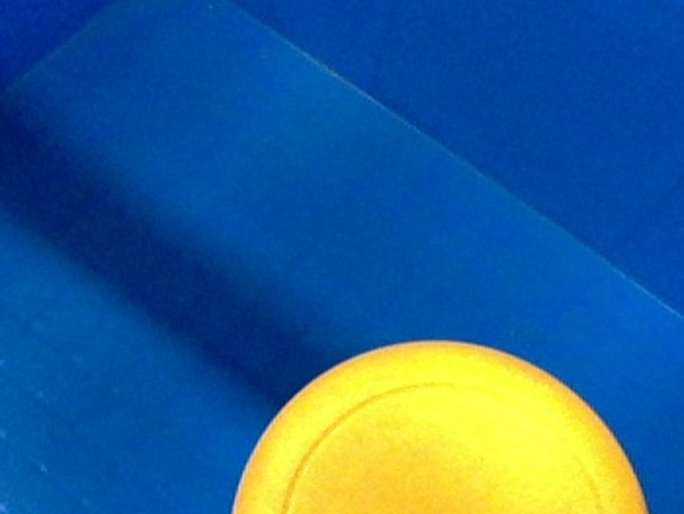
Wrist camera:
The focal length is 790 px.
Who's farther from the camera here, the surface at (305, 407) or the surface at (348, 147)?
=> surface at (348, 147)
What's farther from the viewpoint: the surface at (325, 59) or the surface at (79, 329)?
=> surface at (325, 59)
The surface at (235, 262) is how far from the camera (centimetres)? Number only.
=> 34.9
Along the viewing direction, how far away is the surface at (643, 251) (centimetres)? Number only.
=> 35.2
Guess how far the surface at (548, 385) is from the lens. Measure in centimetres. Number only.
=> 7.4
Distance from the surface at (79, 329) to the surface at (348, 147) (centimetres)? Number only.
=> 15.0
